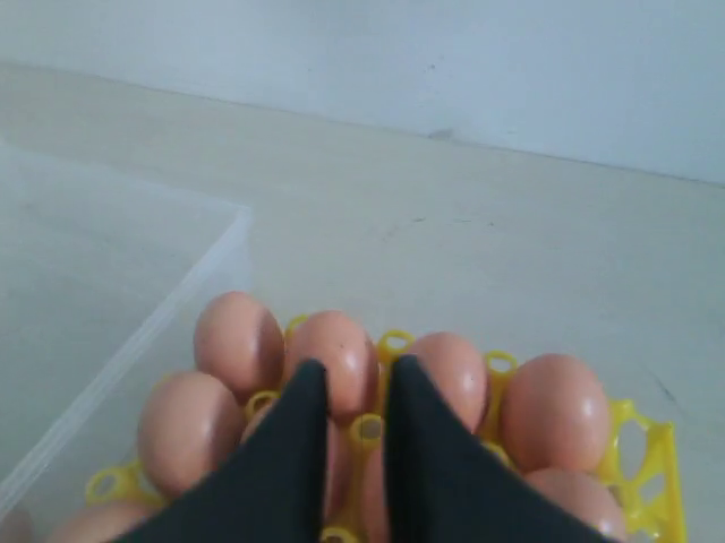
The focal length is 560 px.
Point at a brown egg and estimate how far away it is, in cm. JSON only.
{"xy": [555, 406], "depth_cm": 22.2}
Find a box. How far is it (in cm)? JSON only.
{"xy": [114, 259], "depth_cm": 38.8}
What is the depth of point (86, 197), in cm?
38.8
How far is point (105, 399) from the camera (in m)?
0.25
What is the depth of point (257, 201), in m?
0.44
